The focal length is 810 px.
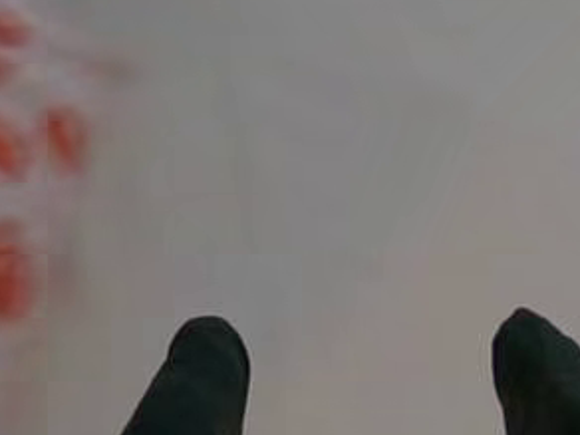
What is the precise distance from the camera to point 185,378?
8.4cm

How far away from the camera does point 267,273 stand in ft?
2.01

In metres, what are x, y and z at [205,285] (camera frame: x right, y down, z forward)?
(-0.064, 0.051, 0.610)

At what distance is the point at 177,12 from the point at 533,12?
40.7 centimetres

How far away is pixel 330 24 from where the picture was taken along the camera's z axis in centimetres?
89.2

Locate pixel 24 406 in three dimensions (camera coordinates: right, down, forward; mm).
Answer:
(-179, 127, 542)

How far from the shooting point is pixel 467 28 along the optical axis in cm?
88.5

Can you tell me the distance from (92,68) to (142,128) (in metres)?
0.07

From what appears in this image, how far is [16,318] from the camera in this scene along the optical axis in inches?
21.07

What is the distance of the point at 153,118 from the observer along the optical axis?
2.587 feet

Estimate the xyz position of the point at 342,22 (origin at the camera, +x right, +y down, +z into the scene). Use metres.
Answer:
(0.058, -0.217, 0.896)

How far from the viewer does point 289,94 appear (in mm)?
802

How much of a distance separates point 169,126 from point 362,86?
19.6 centimetres

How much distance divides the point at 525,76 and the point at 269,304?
0.40 m

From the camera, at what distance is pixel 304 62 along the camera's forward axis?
2.750 ft

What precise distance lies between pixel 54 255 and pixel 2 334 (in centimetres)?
14.8

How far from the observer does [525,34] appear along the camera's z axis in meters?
0.88
